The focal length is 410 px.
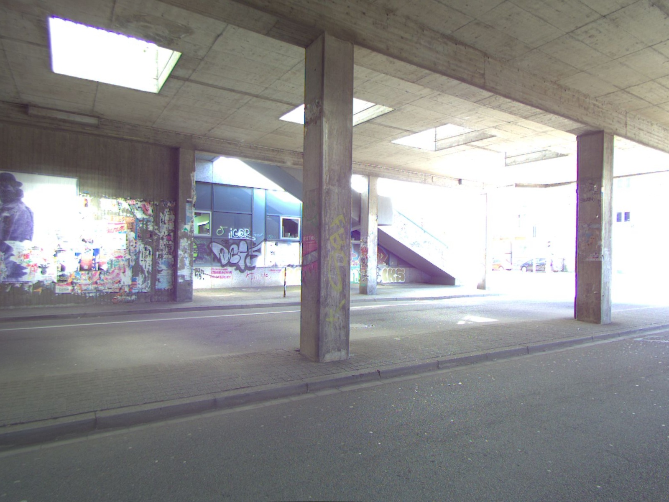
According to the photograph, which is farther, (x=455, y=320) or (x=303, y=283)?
(x=455, y=320)

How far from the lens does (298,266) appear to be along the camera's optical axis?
555cm

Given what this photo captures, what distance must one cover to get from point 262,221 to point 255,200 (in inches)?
34.3

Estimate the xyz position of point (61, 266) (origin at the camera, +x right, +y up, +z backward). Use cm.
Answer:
(-721, -39, -1059)

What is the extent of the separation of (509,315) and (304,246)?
682 centimetres

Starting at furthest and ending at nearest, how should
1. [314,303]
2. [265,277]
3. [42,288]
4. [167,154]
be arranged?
1. [265,277]
2. [167,154]
3. [42,288]
4. [314,303]

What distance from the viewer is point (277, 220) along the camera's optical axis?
18.0m

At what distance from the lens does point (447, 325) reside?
7.97 m

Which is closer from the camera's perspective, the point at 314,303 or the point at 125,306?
the point at 314,303

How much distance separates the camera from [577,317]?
9.17m

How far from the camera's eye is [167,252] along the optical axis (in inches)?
475

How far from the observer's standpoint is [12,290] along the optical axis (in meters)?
10.0

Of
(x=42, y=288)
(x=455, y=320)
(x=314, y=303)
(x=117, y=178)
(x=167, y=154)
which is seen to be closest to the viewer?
(x=314, y=303)

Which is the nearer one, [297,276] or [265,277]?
[297,276]

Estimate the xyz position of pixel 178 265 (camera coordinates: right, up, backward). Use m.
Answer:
(-4.64, -0.41, -12.07)

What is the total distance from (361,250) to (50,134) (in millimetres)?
10545

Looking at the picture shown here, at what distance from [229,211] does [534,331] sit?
40.8 feet

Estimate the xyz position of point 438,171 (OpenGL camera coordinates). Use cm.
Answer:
(446, 328, -1791)

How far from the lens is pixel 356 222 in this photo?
16.7 m

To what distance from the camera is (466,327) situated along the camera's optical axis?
7.87 m

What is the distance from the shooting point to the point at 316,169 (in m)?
5.22

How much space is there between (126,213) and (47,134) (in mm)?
2659

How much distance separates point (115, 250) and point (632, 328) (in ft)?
41.4
